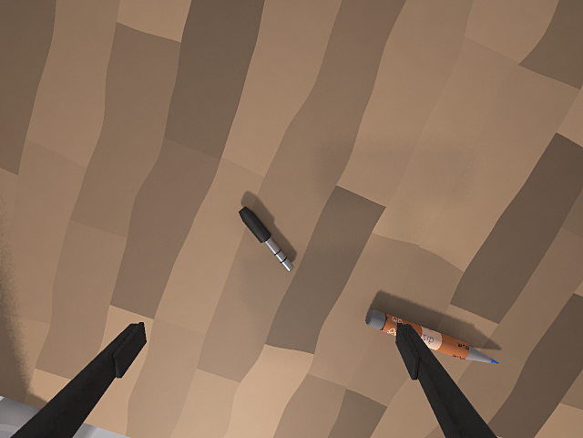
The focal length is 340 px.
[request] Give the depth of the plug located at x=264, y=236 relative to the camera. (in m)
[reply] Its depth is about 0.242 meters.
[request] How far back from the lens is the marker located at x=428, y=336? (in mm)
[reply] That's 258 millimeters.
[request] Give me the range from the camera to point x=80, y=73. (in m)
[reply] It's roughly 0.225 meters from the lens.
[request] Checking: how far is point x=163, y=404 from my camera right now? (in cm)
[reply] Its depth is about 29.0 centimeters.
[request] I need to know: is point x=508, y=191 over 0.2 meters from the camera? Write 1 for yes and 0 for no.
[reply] 1
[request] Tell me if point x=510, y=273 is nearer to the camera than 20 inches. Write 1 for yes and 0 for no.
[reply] 1
